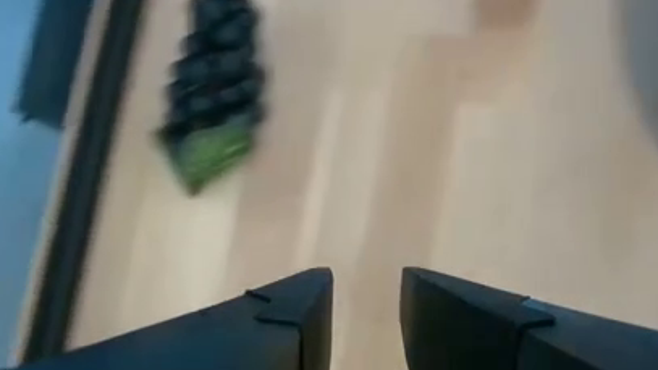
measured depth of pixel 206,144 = 0.338 metres
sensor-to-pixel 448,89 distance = 0.385 metres
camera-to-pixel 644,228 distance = 0.362 metres
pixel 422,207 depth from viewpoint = 0.368 metres
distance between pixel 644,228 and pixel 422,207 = 0.153 metres
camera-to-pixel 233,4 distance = 0.364 metres
